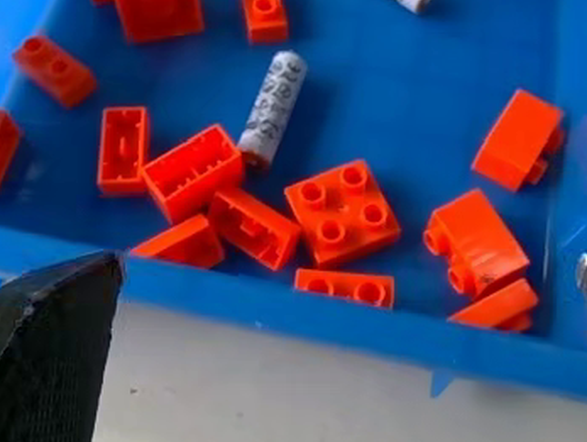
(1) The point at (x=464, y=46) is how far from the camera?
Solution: about 25.9 centimeters
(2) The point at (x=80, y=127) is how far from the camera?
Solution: about 24.1 centimeters
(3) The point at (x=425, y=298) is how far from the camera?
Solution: about 21.4 centimeters
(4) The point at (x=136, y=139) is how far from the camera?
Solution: about 22.9 centimeters
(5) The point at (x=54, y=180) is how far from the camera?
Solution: about 23.2 centimeters
